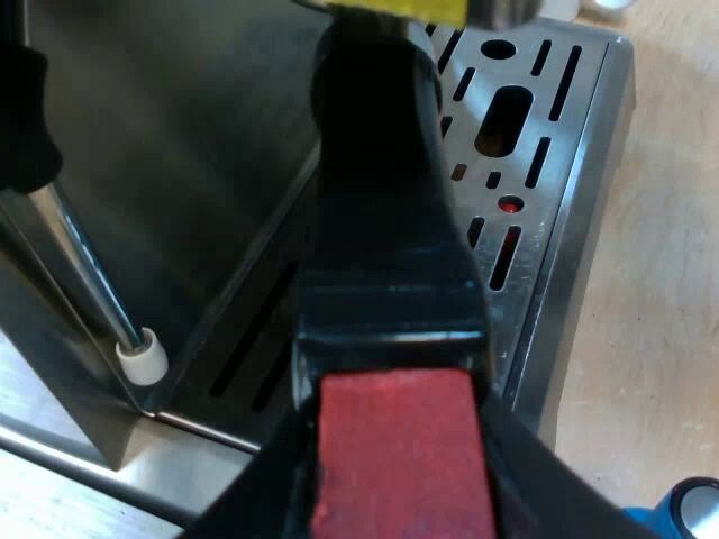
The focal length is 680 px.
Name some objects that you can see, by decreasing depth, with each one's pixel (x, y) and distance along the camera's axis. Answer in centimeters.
1. silver espresso machine: [148, 310], 21.0 cm
2. white plastic object: [146, 366], 20.4 cm

